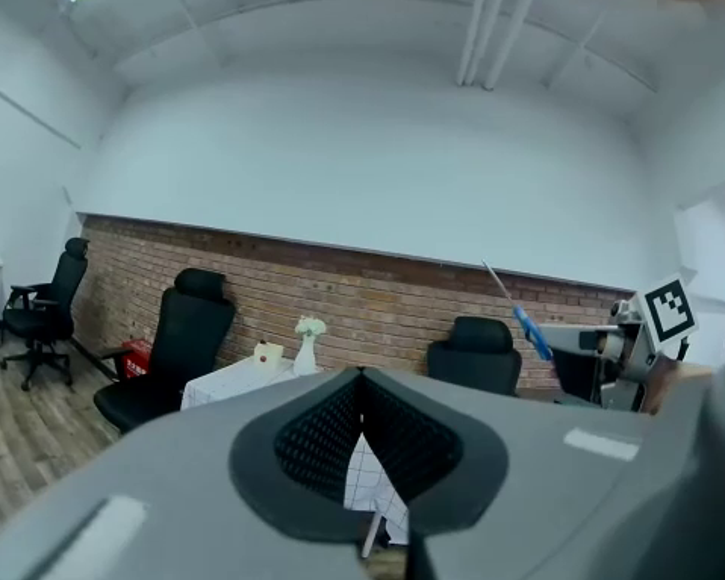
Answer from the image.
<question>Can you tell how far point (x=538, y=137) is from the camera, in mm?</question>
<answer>1135 mm.</answer>
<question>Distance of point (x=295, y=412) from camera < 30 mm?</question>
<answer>No.</answer>
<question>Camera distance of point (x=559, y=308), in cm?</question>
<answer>120.9 cm.</answer>
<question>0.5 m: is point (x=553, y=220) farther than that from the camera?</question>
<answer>Yes.</answer>
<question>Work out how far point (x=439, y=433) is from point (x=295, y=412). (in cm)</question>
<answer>4.6 cm.</answer>
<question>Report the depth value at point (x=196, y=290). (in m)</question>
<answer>1.223 m.</answer>
